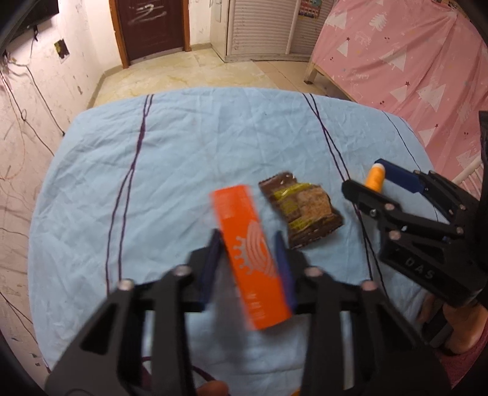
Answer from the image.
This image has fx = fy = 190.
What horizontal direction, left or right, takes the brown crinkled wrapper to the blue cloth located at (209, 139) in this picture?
left
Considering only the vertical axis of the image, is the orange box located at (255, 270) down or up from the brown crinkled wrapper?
down
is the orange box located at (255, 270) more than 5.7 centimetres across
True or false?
false
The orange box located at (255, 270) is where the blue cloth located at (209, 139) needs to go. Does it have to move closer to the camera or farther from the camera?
closer
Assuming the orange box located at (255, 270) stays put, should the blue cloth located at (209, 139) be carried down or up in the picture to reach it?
down
